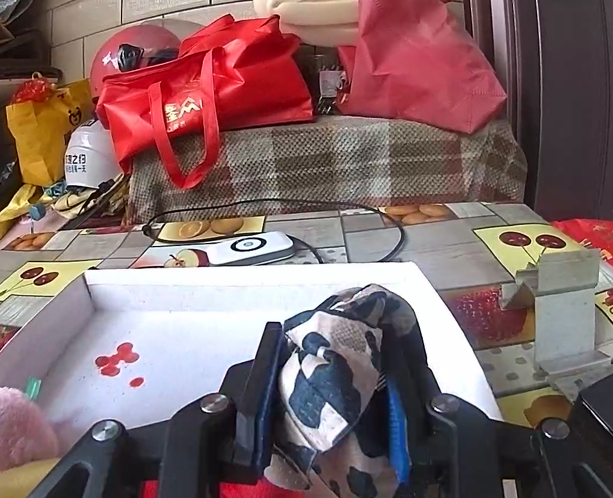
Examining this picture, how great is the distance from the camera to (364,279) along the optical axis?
0.28 m

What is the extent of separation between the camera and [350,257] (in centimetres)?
39.9

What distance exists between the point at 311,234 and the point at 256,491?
1.188 feet

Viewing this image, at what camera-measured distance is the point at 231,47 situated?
54.6cm

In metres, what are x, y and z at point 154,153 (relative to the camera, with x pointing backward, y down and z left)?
(-0.618, -0.171, 0.277)

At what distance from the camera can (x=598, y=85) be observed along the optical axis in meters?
0.48

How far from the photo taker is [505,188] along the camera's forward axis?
56.5 centimetres

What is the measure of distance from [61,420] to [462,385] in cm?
24.4

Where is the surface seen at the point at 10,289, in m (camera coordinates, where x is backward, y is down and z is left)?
(-0.363, 0.055, 0.381)

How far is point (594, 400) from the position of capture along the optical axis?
0.14 metres

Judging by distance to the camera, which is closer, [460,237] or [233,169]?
[460,237]

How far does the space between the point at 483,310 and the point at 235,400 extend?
0.844 feet

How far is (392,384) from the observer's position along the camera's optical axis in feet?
0.27

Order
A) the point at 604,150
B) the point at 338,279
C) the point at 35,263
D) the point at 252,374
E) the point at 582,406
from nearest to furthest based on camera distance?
the point at 252,374
the point at 582,406
the point at 338,279
the point at 35,263
the point at 604,150

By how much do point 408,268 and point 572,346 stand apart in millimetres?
140

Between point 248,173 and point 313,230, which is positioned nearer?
point 313,230

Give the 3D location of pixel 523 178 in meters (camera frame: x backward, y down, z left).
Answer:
(-0.568, -0.123, -0.382)

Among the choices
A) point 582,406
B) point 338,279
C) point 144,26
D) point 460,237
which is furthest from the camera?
point 144,26

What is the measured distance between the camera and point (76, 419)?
0.609ft

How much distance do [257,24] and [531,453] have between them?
0.67m

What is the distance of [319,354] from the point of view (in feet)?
0.28

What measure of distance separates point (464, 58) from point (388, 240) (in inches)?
13.34

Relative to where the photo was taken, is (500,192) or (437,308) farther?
(500,192)
